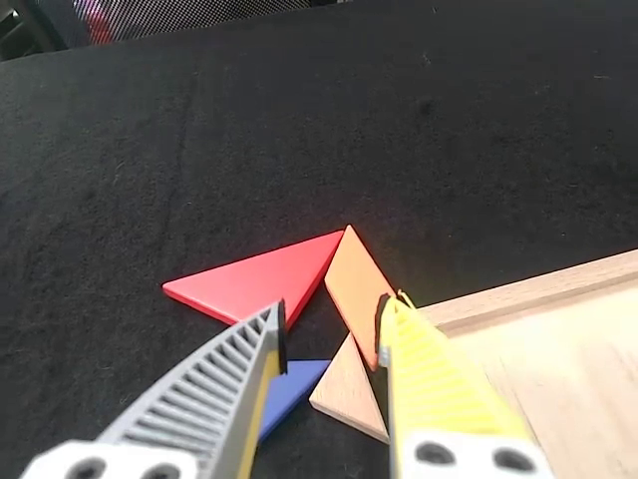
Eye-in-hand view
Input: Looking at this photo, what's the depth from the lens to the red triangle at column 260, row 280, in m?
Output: 0.21
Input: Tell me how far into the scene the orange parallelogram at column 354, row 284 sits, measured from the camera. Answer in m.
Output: 0.21
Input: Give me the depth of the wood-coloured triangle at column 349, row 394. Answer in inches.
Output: 7
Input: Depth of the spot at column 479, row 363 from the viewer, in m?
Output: 0.18
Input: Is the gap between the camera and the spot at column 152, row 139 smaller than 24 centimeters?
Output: No.
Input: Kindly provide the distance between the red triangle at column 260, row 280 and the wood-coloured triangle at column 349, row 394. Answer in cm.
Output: 6
